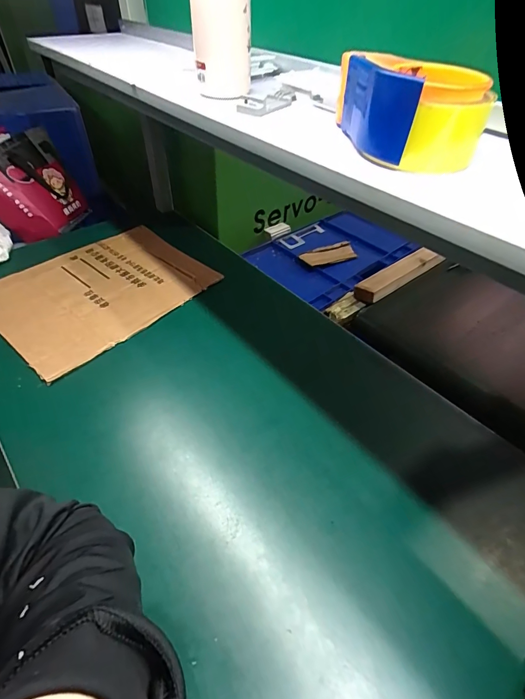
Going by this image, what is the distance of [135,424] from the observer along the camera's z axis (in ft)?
1.920

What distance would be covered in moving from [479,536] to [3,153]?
121.7cm

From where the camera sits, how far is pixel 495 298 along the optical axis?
2.711 ft

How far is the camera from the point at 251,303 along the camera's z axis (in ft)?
3.152

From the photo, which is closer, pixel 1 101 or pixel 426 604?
pixel 426 604

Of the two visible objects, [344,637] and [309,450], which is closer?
[344,637]

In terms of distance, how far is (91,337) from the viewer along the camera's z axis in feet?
2.283

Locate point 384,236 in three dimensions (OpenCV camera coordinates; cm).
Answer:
(37.1, -34.4, 111.3)

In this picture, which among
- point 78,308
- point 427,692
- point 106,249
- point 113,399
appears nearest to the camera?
point 427,692

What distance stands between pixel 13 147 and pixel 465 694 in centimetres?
130.5

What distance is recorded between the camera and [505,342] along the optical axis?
2.411 feet

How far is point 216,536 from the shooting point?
1.549 feet

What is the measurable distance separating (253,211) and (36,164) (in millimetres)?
587

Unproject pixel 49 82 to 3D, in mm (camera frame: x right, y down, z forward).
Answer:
(-741, -930, 1278)

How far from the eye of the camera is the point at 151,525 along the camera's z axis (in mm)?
474

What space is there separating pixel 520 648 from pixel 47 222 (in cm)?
119.7

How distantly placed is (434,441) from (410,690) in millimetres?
314

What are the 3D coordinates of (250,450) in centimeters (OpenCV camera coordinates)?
(-1.8, 15.3, 55.6)

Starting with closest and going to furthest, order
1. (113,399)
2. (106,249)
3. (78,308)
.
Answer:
1. (113,399)
2. (78,308)
3. (106,249)

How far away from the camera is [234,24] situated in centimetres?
40.2

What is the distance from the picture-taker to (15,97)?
1.272m

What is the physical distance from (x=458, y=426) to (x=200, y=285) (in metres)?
0.570
